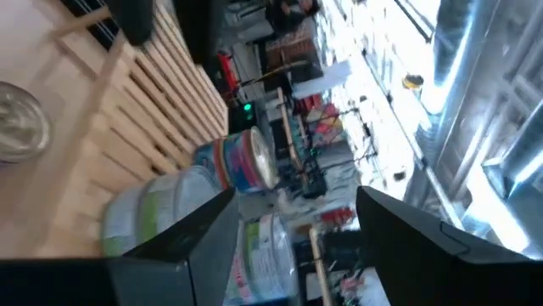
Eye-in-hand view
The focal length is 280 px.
**Question:** camera to the surface at column 527, row 204 distance pls
1) 2.21 m 2) 4.49 m 3) 1.09 m
**Answer:** 1

**Question:** is the surface at column 156, row 141 closer than 0.1 m to the camera
1) No 2) Yes
**Answer:** 1

**Question:** From the viewpoint of this shot, is the surface at column 30, row 183 under 0.5 m away?
1) Yes 2) No
**Answer:** 1

